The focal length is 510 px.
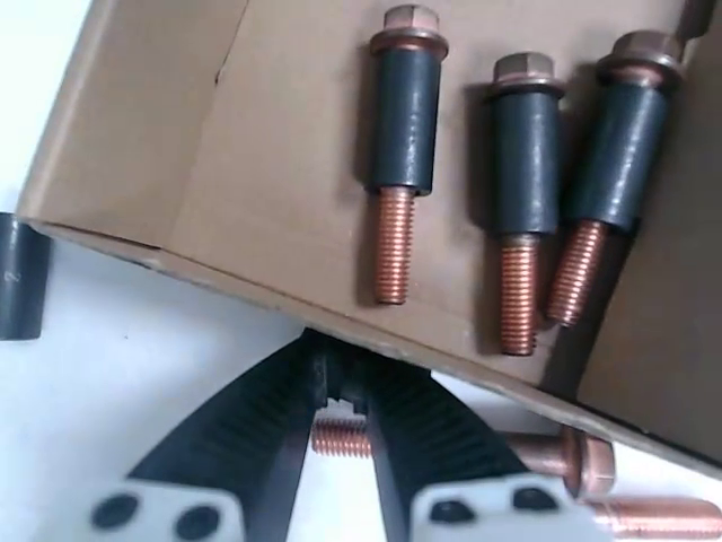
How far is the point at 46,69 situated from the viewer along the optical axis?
138 mm

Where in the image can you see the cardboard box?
[137,125]

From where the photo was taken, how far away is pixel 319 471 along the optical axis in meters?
0.13

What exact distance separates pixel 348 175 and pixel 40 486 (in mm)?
114

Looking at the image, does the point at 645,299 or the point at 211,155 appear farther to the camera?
the point at 211,155

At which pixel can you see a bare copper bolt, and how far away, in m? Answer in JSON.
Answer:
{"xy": [558, 457], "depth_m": 0.122}

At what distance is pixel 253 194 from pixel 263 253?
0.02 metres

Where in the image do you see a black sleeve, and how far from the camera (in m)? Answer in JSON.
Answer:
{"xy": [406, 125], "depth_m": 0.124}

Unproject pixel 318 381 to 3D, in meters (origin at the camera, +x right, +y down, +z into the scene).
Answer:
(-0.013, 0.026, 0.122)

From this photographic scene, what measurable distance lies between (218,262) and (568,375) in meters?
0.10

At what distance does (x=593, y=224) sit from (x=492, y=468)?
0.07 m

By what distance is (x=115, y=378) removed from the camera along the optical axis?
0.13 metres

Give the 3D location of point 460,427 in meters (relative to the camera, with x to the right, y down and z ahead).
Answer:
(0.017, 0.030, 0.097)

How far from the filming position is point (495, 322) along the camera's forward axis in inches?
5.13

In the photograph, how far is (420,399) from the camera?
109 mm

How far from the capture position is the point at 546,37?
0.440ft

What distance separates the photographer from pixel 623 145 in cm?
11.9

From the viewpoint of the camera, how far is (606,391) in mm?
118
